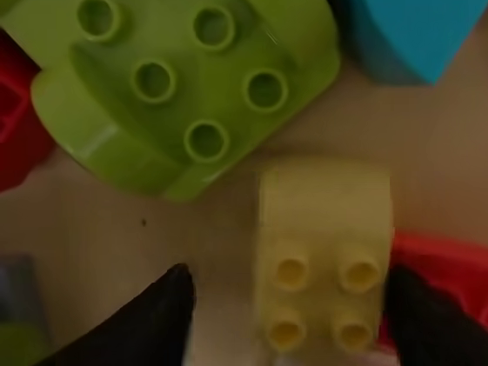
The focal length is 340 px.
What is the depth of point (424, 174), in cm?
9.7
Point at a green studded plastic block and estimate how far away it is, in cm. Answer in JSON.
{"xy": [177, 61], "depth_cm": 7.1}
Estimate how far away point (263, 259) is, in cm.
8.2
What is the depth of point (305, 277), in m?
0.08
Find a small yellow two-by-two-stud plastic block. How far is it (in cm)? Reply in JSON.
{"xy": [323, 209], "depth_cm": 7.9}
